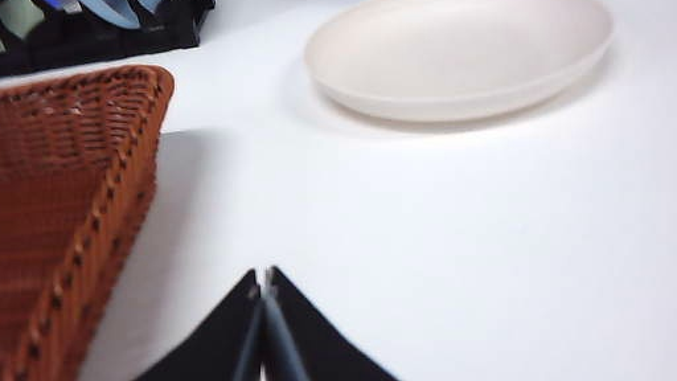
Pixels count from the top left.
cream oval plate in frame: Yes
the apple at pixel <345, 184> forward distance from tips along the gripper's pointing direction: Not visible
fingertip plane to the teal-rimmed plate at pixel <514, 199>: Can't see any teal-rimmed plate
